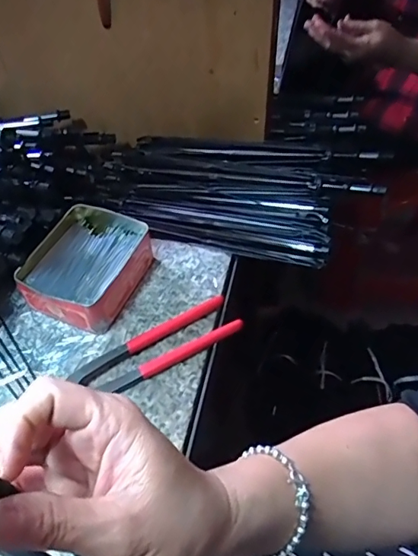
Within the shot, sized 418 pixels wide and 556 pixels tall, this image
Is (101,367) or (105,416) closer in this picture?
(105,416)

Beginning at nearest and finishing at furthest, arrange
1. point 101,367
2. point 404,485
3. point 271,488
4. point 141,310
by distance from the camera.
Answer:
point 271,488
point 404,485
point 101,367
point 141,310

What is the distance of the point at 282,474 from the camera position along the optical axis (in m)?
0.275

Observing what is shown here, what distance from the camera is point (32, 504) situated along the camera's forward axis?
194 millimetres

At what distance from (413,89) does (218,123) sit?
1.473ft

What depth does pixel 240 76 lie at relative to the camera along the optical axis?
1.909 feet

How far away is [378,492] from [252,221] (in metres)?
0.320

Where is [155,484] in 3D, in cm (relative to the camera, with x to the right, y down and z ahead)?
(-2.3, 8.8, 21.3)

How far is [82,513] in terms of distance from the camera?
19.9cm

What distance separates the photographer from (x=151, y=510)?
0.207 meters

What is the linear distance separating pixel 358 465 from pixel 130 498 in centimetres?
15.3

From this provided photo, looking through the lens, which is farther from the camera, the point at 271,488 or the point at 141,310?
the point at 141,310

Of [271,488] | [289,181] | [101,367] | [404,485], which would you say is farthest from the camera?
[289,181]

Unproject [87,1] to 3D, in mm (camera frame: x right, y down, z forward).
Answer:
(-145, -328, 550)

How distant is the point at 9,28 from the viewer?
1.928 ft

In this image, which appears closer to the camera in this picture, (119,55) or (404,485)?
(404,485)

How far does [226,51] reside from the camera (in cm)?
55.8

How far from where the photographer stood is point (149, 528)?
0.204 m

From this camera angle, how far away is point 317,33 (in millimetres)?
688

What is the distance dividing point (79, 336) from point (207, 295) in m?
0.135

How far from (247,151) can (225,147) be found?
3.0 centimetres

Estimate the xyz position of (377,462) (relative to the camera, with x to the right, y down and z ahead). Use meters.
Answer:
(0.100, 0.110, 0.306)

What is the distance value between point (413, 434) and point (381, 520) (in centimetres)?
5.9
